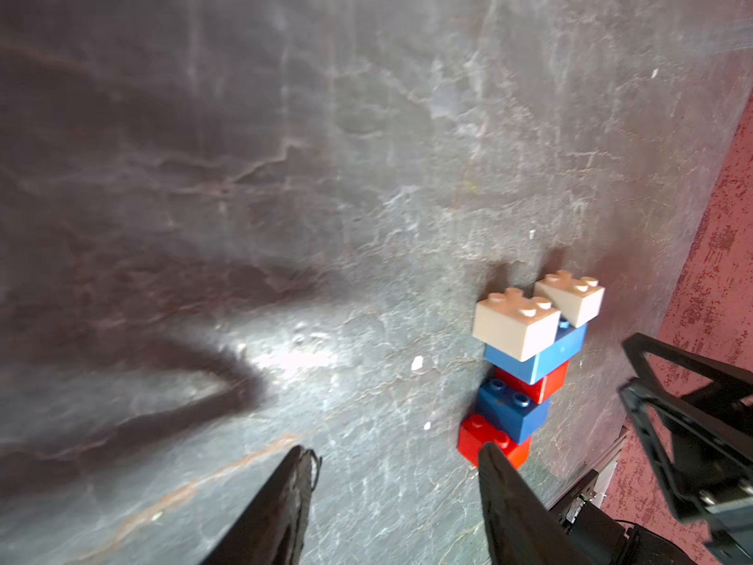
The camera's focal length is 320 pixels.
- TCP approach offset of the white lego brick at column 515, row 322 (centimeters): 6.9
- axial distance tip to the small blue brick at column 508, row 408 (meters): 0.073
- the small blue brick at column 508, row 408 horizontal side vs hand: right
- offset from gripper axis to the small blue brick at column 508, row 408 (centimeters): right by 6.7, down by 5.9
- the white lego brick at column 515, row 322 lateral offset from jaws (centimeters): right by 6.0
